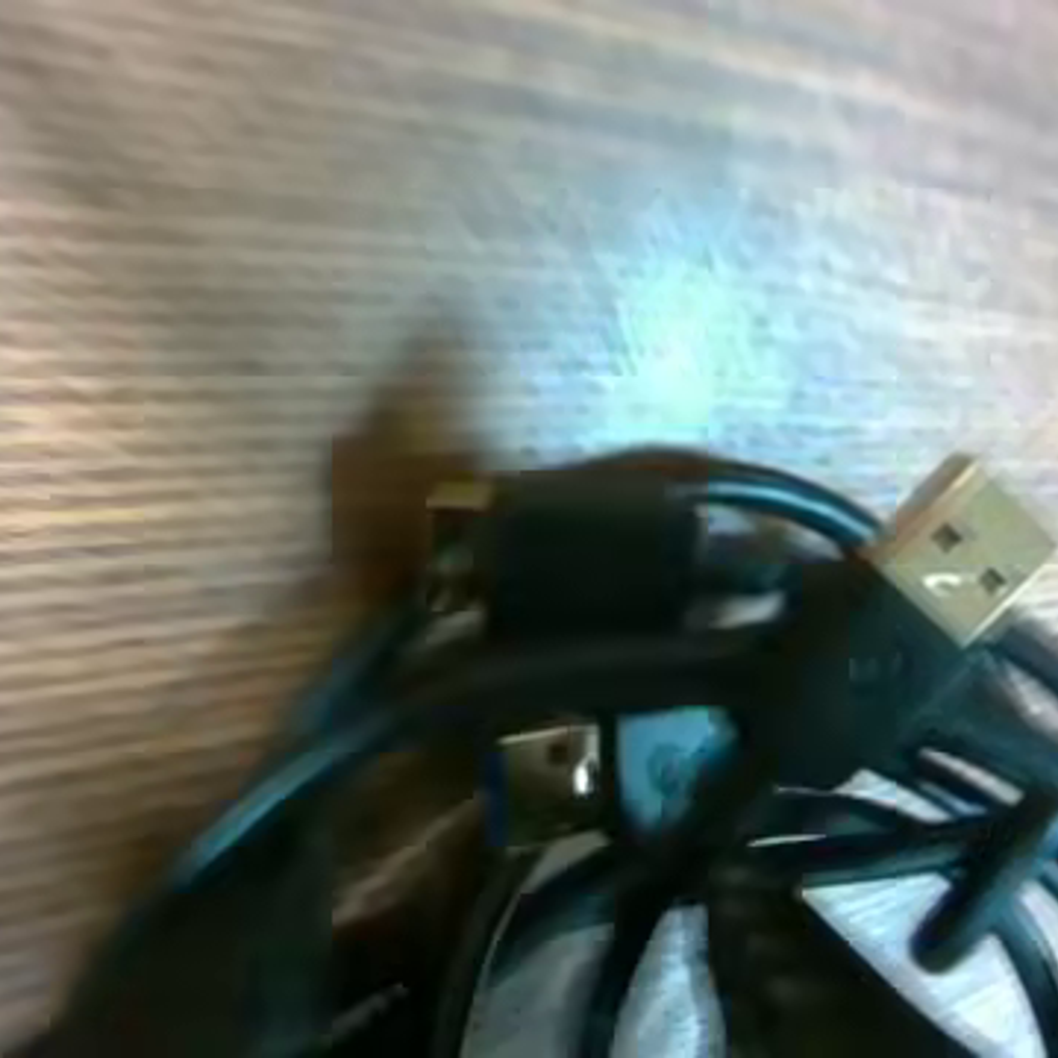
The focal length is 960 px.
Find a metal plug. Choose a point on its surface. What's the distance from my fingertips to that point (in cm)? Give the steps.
Where the fingertips would meet: pixel (512, 869), depth ≈ 9.5 cm
Metal plug: pixel (962, 553), depth ≈ 8.2 cm
Forward = object depth − fingertip depth = 8.2 − 9.5 = -1.3 cm
Right of the fingertips ≈ 3.9 cm
Down from the fingertips ≈ -3.2 cm
Distance = √(forward² + right² + down²) = √((-1.3)² + 3.9² + (-3.2)²) = 5.2 cm
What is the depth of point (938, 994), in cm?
19.9
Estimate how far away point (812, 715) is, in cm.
8.5
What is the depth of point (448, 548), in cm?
9.6
